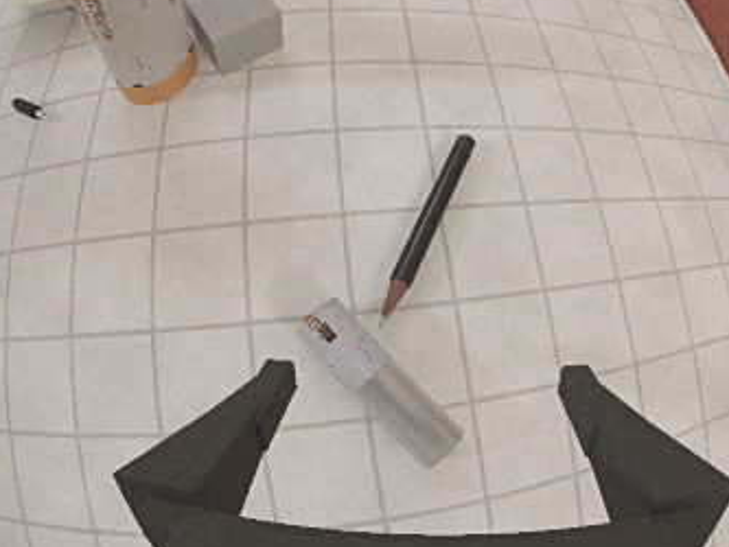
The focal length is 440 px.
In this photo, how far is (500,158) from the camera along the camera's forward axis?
20.0 centimetres

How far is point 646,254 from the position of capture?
193 millimetres

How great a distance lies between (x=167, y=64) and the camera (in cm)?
17.7

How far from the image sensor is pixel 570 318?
18.2cm

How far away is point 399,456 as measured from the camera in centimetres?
16.3

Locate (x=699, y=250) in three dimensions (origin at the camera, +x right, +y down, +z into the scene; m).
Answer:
(0.187, -0.012, 0.196)

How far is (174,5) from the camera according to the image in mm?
156

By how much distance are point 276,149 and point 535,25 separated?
178 millimetres

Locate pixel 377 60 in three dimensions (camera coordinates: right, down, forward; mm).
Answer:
(4, -110, 210)

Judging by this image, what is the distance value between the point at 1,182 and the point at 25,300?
7.2 cm

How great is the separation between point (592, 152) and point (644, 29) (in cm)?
14.7

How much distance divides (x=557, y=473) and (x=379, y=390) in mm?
90

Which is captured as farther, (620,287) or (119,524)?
(620,287)

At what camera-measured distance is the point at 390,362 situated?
0.155 metres

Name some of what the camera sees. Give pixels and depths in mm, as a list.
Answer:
- battery (379,383): 150 mm
- block (224,3): 184 mm
- plug (29,110): 184 mm
- pen (427,224): 178 mm

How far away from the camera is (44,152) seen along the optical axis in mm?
186
